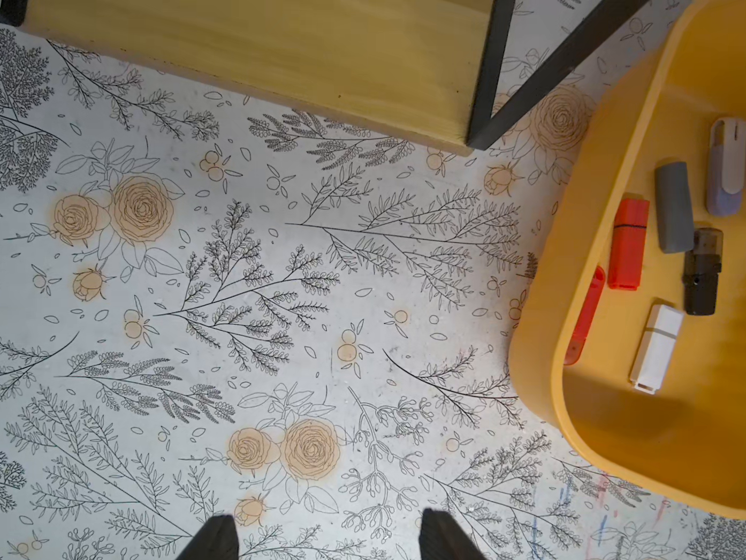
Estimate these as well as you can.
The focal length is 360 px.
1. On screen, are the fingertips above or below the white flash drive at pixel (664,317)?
below
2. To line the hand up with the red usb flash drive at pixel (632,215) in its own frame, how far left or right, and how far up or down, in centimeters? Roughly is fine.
right: 20 centimeters, up: 4 centimeters
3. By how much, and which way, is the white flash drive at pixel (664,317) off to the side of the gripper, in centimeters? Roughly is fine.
right: 23 centimeters
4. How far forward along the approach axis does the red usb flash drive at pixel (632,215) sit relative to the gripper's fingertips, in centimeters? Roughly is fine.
18 centimeters
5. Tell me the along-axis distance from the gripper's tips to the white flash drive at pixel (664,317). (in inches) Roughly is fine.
6 inches
